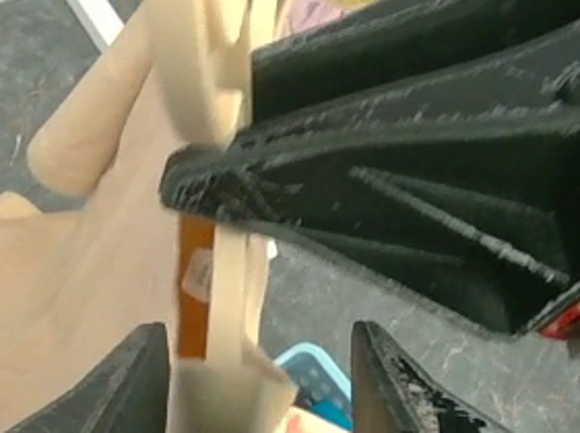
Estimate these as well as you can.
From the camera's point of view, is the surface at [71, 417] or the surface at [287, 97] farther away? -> the surface at [287, 97]
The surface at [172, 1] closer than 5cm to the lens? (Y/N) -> N
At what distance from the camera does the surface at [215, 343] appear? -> 15.4cm
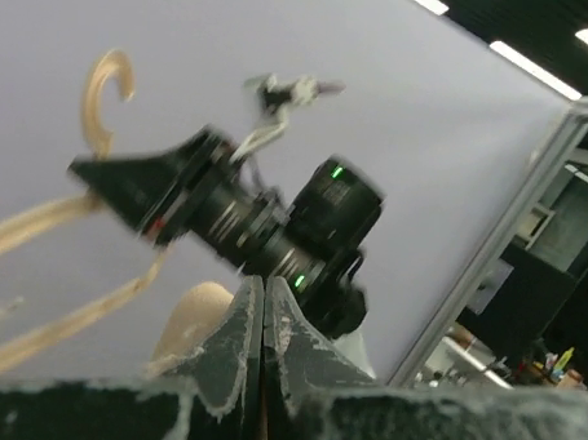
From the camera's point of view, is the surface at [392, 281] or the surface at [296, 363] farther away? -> the surface at [392, 281]
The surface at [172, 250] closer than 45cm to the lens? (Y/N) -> N
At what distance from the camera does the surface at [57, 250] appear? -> 83.5cm
